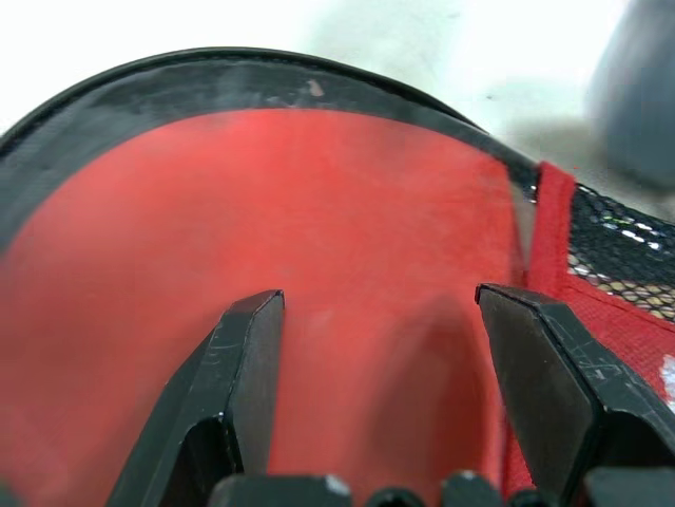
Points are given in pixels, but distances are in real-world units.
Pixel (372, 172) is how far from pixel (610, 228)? 7.8cm
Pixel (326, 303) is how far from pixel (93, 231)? 6.6cm
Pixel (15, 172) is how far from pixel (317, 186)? 8.5cm
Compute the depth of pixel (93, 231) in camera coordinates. 11.1cm
